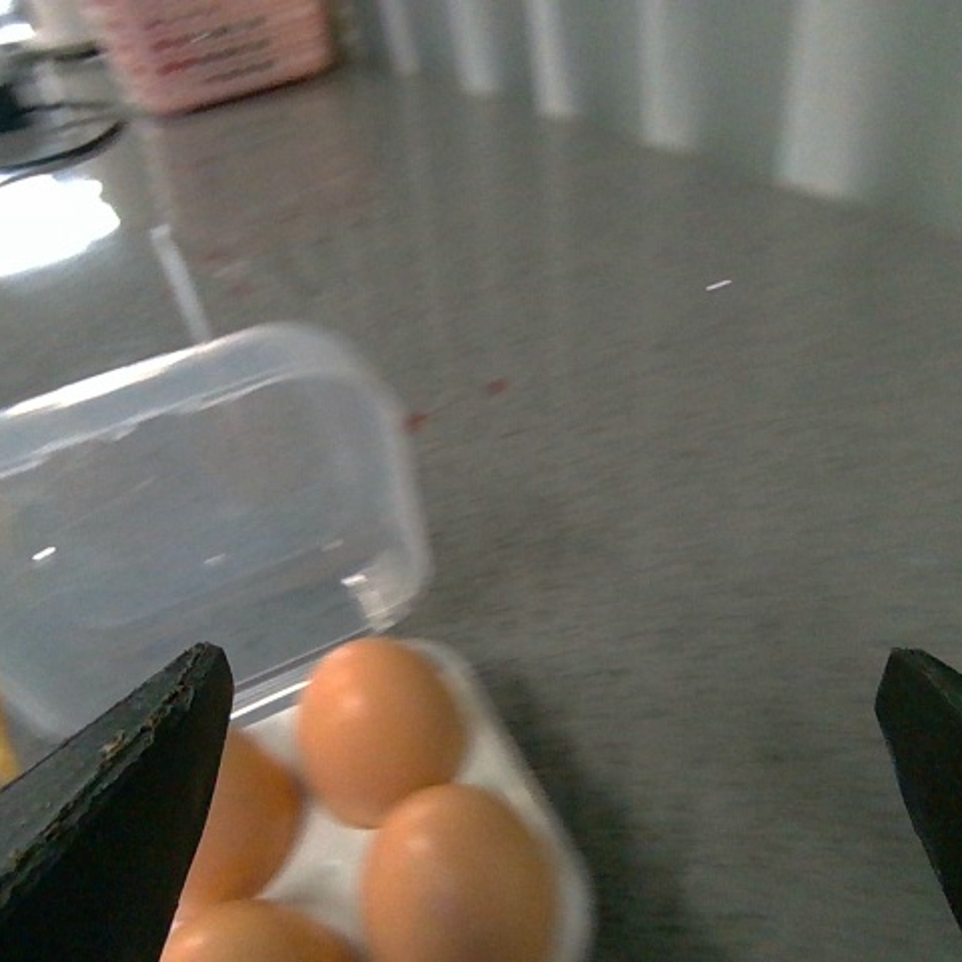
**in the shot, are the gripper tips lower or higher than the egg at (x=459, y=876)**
In the shot, the gripper tips appear higher than the egg at (x=459, y=876).

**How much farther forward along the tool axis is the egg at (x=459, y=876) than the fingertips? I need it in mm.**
The egg at (x=459, y=876): 16 mm.

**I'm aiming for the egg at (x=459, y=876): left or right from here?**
Left for the egg at (x=459, y=876).

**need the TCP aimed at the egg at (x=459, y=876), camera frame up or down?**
That's a move down.

